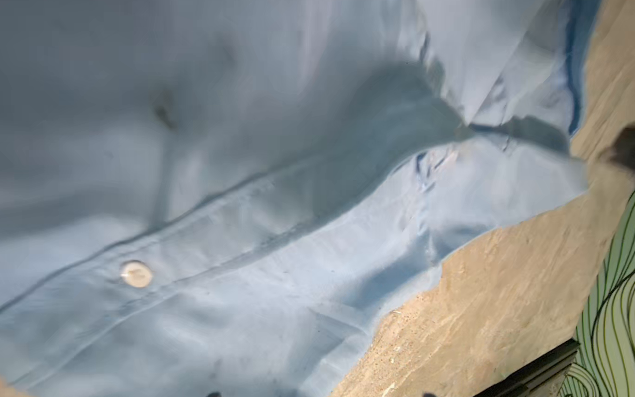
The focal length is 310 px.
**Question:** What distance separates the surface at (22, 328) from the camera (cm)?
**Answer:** 12.0 cm

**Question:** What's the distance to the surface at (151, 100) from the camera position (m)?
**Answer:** 0.125 m

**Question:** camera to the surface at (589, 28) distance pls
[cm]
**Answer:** 26.5 cm

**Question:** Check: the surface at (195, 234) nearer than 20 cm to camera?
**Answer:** yes

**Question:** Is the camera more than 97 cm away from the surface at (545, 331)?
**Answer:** no

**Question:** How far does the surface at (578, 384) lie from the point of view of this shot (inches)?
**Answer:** 24.6 in

